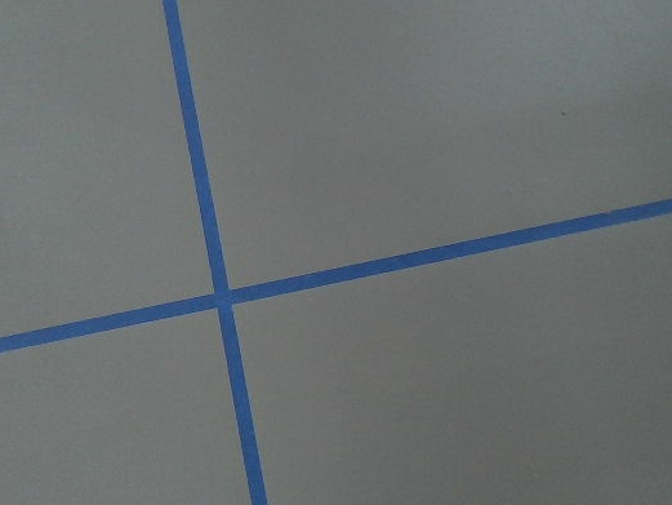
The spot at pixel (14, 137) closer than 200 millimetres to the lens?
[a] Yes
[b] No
[b]
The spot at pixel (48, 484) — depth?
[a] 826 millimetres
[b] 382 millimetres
[b]
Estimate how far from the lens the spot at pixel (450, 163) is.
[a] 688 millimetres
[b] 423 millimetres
[b]
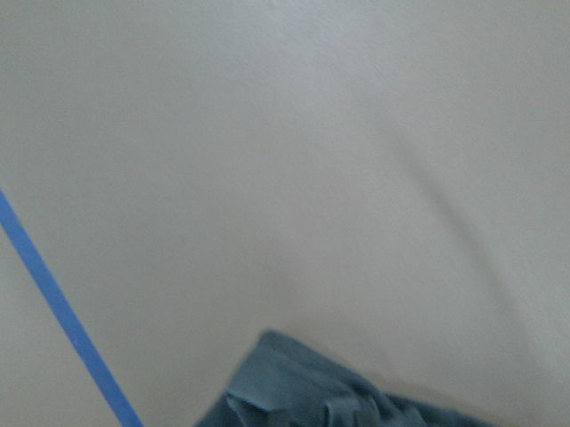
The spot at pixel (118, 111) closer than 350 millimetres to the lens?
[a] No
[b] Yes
[b]
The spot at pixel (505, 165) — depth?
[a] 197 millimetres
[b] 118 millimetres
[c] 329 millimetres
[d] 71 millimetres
[a]
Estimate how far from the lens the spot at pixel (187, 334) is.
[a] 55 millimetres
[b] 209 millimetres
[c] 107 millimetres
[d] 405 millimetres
[b]
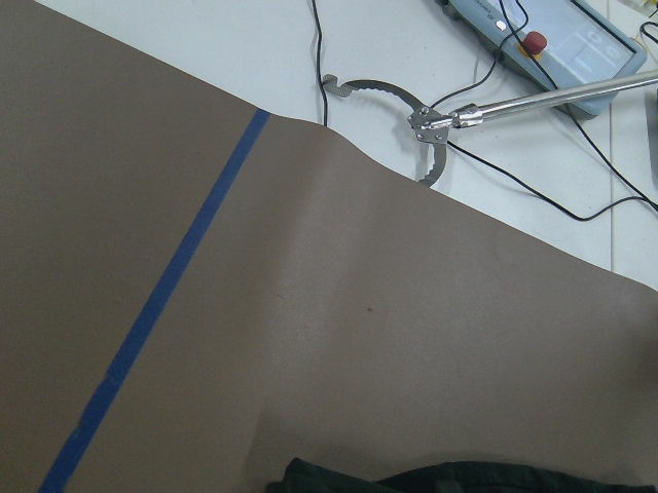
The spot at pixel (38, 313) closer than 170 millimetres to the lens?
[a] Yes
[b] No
[b]
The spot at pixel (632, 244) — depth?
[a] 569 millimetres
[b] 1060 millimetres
[a]
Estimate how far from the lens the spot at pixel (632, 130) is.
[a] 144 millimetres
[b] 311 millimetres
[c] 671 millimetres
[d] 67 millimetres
[c]
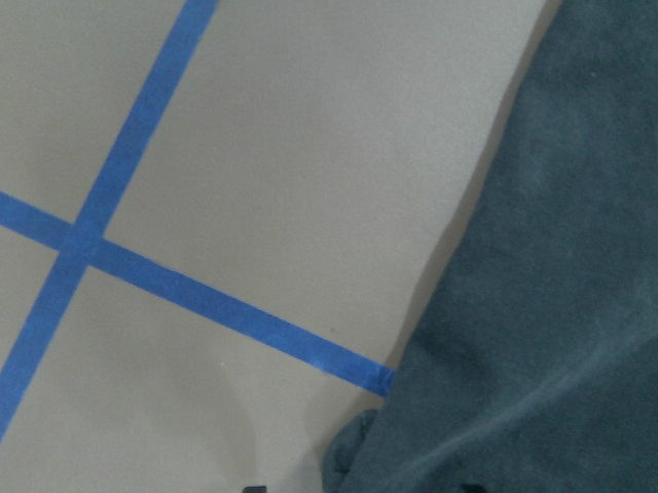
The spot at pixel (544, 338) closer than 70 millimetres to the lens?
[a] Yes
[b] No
[b]
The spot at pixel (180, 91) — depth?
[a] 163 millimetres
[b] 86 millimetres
[a]
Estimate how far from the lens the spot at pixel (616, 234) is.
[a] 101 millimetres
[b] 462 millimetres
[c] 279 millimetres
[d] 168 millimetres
[d]
